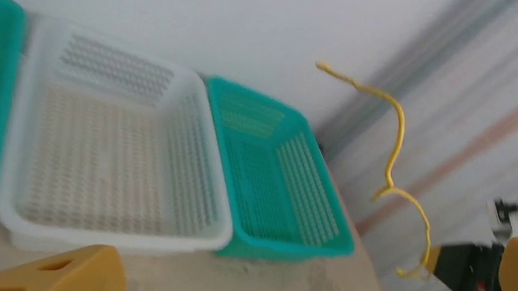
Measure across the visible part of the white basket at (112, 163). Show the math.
True size ≈ 27.1 cm
Opposite edges: (9, 133), (216, 139)
Size in pixels = √((216 - 9)² + (139 - 133)²) = 207 px
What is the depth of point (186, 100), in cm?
68.2
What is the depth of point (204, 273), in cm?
56.6
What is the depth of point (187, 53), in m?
0.792
